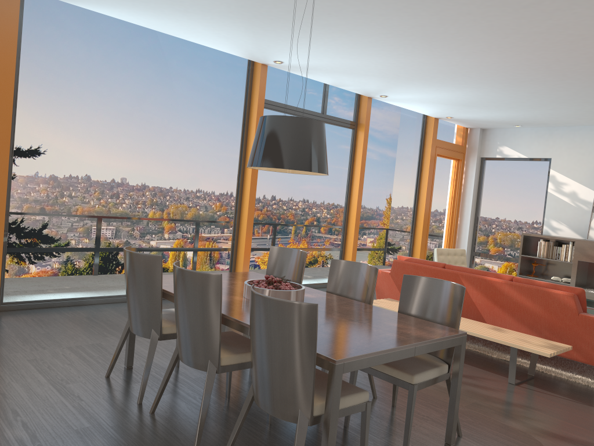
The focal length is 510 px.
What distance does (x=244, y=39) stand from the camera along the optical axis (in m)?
5.83

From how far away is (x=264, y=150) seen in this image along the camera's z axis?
3.33 m

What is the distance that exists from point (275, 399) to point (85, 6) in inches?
181

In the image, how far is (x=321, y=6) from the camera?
4616 mm

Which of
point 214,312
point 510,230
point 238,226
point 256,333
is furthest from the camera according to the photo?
point 510,230

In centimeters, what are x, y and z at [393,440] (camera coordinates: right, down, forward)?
(59, 136, 317)

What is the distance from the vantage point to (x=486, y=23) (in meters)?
4.64

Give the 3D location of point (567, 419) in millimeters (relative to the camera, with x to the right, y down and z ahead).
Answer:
(1982, 1471, 3768)

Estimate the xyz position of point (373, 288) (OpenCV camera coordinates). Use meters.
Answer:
(0.57, 0.52, 3.82)

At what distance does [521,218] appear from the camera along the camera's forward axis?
9.93m

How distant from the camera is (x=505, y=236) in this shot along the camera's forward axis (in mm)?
10138

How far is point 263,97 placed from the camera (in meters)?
6.93

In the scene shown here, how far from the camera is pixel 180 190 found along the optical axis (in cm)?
644

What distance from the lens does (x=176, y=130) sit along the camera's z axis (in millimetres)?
6328

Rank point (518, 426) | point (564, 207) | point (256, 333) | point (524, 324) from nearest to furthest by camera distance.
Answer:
point (256, 333)
point (518, 426)
point (524, 324)
point (564, 207)

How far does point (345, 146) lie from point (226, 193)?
8.00 ft

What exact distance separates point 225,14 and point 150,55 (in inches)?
55.0

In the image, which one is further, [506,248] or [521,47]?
[506,248]

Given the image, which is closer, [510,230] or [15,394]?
[15,394]

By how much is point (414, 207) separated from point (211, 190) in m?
4.58

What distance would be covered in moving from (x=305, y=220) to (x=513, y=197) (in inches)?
182

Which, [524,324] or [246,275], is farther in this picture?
[524,324]

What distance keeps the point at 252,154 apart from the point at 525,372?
11.0ft
